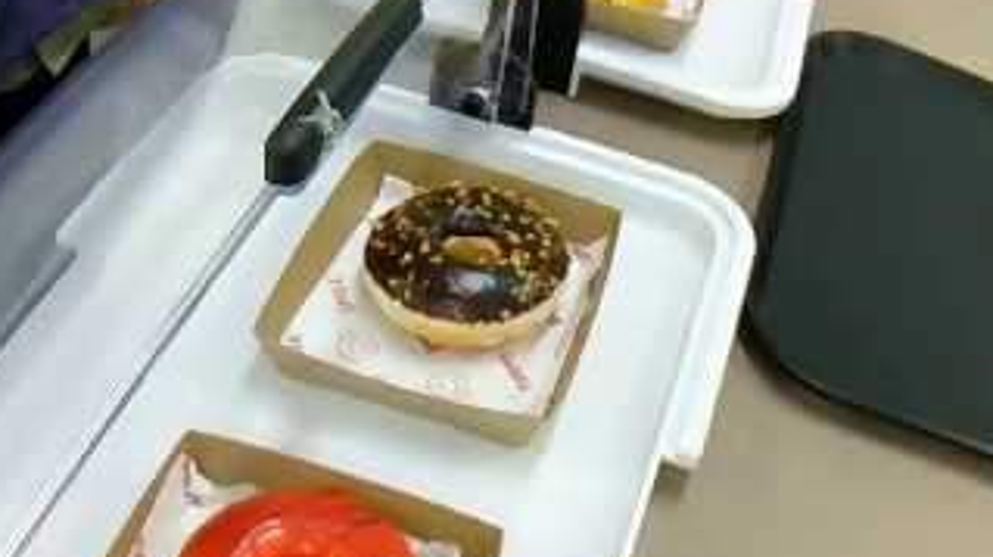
the chocolate donut at (465, 262) measured width	9.2 cm
the shallow brown cardboard tray at (583, 219) range from camera	53.8 cm
camera depth of the chocolate donut at (465, 262)	50.3 cm
the black tray at (957, 278) distance from the shallow brown cardboard tray at (583, 219)	22.1 cm
